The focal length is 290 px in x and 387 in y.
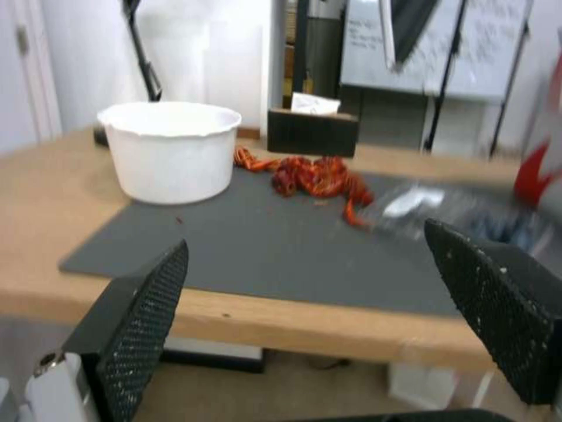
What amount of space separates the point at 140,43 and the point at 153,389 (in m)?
0.910

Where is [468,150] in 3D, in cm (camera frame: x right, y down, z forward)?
(192.2, -49.7, 288.5)

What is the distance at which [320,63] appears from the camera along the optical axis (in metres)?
2.629

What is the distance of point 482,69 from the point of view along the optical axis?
240.6 cm

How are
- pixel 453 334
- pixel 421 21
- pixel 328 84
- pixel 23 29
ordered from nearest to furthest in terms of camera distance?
pixel 453 334
pixel 23 29
pixel 421 21
pixel 328 84

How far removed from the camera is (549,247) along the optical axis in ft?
1.393

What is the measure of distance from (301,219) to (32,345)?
947mm

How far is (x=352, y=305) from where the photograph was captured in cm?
29.3

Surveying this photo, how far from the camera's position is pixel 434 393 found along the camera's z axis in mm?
1054

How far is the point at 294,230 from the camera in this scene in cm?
40.7

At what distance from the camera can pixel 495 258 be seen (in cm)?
8.5

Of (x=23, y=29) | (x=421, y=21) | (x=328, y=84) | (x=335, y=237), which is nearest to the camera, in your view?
(x=335, y=237)

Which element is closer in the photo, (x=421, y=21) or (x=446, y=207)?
(x=446, y=207)

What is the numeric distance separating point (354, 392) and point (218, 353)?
563 millimetres

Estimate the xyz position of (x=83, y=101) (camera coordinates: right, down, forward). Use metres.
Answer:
(-0.604, -0.263, 0.865)

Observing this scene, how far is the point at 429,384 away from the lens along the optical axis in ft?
3.458

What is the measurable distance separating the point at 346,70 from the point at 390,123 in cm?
68.3

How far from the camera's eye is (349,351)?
266 mm

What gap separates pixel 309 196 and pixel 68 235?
1.166ft

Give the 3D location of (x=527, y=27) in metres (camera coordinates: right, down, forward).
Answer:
(1.998, -1.137, 2.275)

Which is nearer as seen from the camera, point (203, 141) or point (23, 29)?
point (203, 141)

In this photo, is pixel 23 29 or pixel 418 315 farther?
pixel 23 29

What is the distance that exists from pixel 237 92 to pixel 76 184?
0.465 metres
